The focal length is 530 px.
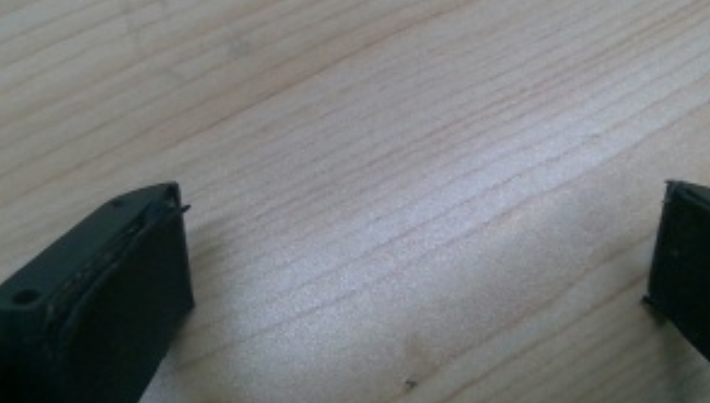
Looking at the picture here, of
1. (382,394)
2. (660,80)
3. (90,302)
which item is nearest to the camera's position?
(90,302)

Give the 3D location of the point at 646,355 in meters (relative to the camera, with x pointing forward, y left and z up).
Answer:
(0.095, -0.053, -0.028)

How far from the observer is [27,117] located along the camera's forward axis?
11.5cm

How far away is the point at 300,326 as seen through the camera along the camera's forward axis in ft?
0.32

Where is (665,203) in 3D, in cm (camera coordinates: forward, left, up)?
(8.4, -5.0, 0.0)

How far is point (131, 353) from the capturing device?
0.07m

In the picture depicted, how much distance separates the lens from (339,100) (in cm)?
11.5

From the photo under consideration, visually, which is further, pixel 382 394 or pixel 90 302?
pixel 382 394

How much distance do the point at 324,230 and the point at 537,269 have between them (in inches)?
1.65

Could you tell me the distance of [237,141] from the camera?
112mm

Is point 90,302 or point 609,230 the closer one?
point 90,302

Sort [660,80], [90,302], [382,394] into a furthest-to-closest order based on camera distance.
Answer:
[660,80] → [382,394] → [90,302]

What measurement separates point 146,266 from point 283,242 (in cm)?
3.3

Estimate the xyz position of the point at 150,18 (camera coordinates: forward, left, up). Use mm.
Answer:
(124, 49, 44)

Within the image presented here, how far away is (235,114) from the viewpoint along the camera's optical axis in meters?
0.11

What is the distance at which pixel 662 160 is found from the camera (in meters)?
0.11

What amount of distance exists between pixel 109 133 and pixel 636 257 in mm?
111

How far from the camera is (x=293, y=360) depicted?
9.7 centimetres

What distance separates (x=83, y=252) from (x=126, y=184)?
0.154 feet

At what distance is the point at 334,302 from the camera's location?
10.0 cm

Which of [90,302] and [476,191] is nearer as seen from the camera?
[90,302]

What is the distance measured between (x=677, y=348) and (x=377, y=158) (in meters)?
0.07

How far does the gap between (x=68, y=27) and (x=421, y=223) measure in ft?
0.31
